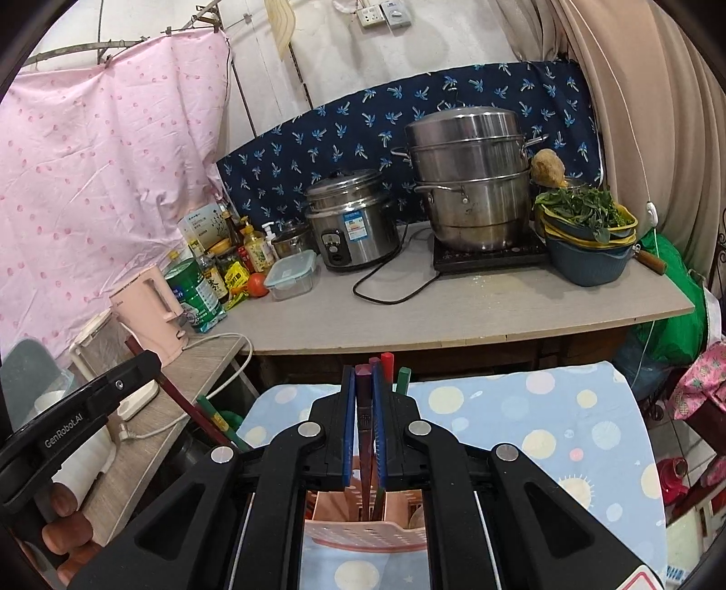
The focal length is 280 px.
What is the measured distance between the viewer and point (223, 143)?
39.30 inches

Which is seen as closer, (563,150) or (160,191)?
(563,150)

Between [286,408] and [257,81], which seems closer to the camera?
[286,408]

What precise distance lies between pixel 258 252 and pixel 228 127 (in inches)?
25.73

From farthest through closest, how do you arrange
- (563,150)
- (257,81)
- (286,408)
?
(257,81) → (563,150) → (286,408)

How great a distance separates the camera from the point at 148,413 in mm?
451

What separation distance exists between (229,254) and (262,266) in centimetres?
12.9

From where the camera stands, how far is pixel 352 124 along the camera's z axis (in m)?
0.804

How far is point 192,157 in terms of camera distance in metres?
0.824

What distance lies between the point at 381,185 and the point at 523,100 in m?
0.577

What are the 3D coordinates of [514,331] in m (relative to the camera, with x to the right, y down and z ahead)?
(0.256, 0.046, 0.432)

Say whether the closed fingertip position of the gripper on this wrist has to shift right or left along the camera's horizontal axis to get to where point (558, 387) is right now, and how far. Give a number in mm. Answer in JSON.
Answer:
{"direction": "right", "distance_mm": 294}

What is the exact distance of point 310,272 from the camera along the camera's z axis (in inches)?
29.84

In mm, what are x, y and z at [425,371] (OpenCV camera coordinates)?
(126, 137, 563)

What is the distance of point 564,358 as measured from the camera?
1.856 ft

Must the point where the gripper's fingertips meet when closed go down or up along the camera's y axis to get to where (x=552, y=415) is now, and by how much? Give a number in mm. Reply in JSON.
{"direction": "down", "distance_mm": 119}

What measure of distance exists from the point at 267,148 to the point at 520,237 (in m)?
0.924

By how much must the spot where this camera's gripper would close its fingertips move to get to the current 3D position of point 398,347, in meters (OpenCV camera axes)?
(0.060, 0.041, 0.373)

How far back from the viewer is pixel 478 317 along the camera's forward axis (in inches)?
19.43

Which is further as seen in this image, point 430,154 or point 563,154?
point 563,154

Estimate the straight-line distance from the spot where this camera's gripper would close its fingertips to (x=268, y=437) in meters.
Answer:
0.400

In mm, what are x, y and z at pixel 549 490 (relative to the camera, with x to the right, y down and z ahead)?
(46, 46, 46)

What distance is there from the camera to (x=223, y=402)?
73.6 cm

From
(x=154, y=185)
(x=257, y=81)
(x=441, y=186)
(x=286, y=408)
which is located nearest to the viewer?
(x=286, y=408)

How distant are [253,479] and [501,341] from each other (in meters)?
0.466

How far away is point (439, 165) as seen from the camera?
0.522m

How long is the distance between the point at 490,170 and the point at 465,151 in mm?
64
